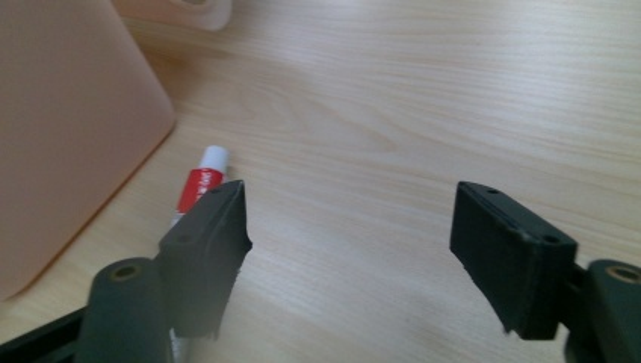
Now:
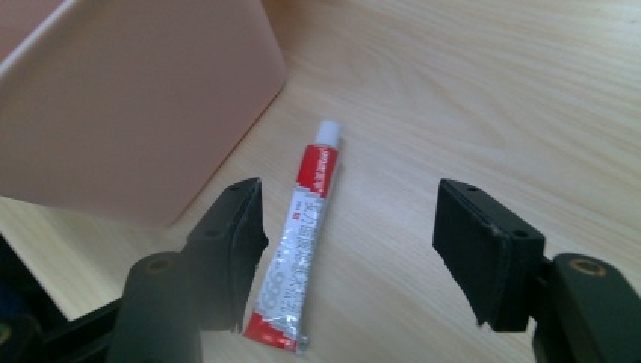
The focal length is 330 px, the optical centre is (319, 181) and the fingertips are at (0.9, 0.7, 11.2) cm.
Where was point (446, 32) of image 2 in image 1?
[329, 67]
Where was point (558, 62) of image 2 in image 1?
[431, 78]
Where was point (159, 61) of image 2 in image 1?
out of view
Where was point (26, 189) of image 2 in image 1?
out of view
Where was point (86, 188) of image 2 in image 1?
out of view
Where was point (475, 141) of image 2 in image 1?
[367, 149]
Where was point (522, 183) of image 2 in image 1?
[418, 179]
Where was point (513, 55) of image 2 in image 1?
[390, 76]
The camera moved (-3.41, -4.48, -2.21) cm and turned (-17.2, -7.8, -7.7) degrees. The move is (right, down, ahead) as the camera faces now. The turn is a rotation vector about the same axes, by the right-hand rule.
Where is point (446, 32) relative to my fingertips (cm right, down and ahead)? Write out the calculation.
In image 1: (329, 67)
Lens distortion: small
Corrected for the turn = (329, 67) rotated by (17.2, 7.8, 7.7) degrees = (406, -58)
Shift in y = -58 - 32 = -90 px
Pixels from centre = -58 - 181 = -239 px
Depth = (focal length * move down - pixels from centre * move ahead) / shift = (330 * (-4.48) - (-239) * (-2.21)) / (-90) = (-1478.4 - 528.19) / (-90) = -2006.59 / (-90) = 22.3 cm
Right of the camera = (x - centre x) * depth / focal length = (446 - 319) * 22.3 / 330 = 8.6 cm
Down from the camera = (y - centre y) * depth / focal length = (32 - 181) * 22.3 / 330 = -10.1 cm
Offset = (right, down, depth) - fingertips = (8.6, -10.1, 22.3) - (0.9, 0.7, 11.2) = (7.7, -10.8, 11.1) cm
Is that point where the fingertips would close? no
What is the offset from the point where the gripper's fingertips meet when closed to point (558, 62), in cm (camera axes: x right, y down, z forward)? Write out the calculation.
In image 1: (431, 78)
Lens distortion: small
Corrected for the turn = (431, 78) rotated by (17.2, 7.8, 7.7) degrees = (531, -34)
Shift in y = -34 - 62 = -96 px
Pixels from centre = -34 - 181 = -215 px
Depth = (focal length * move down - pixels from centre * move ahead) / shift = (330 * (-4.48) - (-215) * (-2.21)) / (-96) = (-1478.4 - 475.15) / (-96) = -1953.55 / (-96) = 20.3 cm
Right of the camera = (x - centre x) * depth / focal length = (558 - 319) * 20.3 / 330 = 14.7 cm
Down from the camera = (y - centre y) * depth / focal length = (62 - 181) * 20.3 / 330 = -7.3 cm
Offset = (right, down, depth) - fingertips = (14.7, -7.3, 20.3) - (0.9, 0.7, 11.2) = (13.8, -8.0, 9.1) cm
Is that point where the fingertips would close? no
